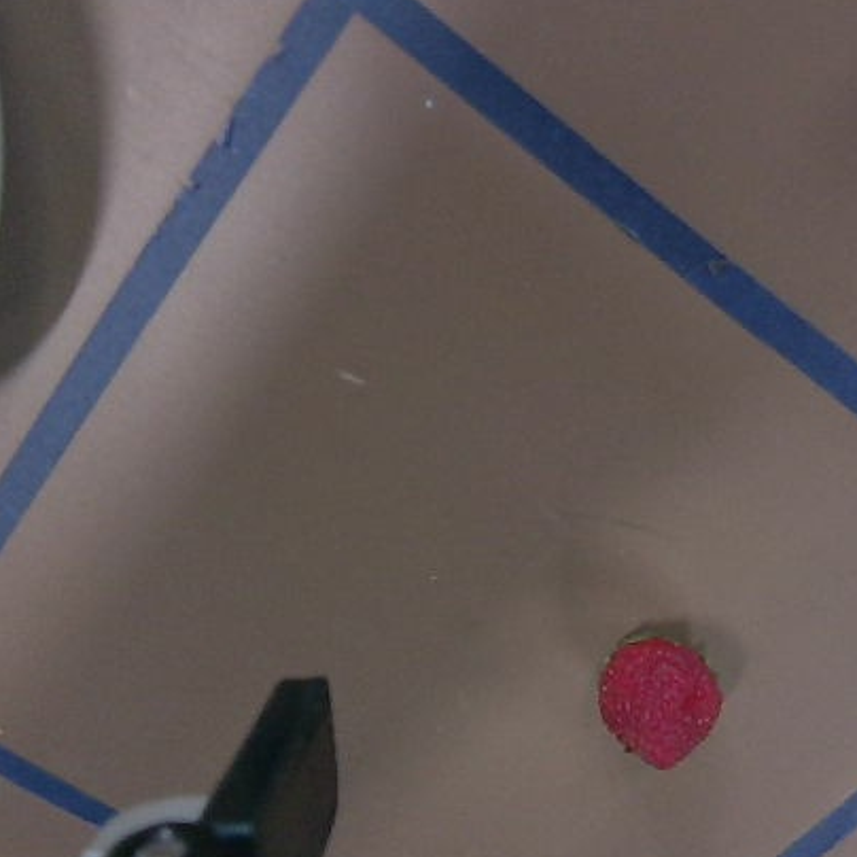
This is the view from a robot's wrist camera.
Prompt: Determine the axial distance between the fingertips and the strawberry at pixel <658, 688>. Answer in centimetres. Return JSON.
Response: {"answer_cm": 8.2}

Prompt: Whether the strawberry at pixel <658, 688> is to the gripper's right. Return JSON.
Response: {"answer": true}

